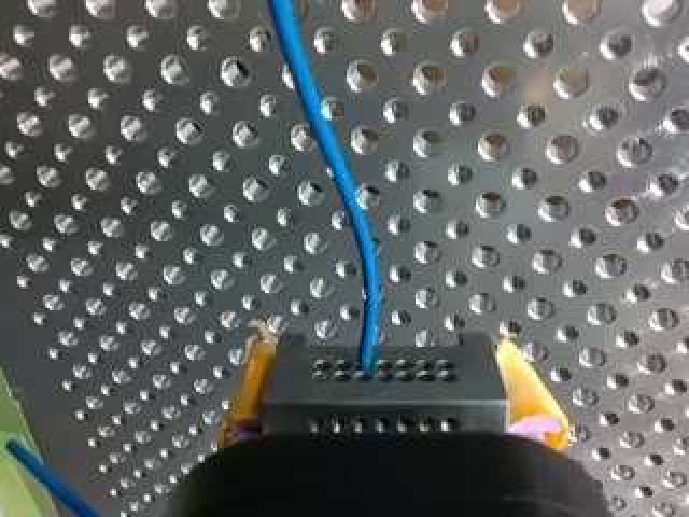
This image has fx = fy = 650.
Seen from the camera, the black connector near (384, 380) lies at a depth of 0.11 m.
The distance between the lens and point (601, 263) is 0.21 m.
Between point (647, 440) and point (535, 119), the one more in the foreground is point (535, 119).
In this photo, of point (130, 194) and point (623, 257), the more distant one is point (130, 194).
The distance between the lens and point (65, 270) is 0.27 m.
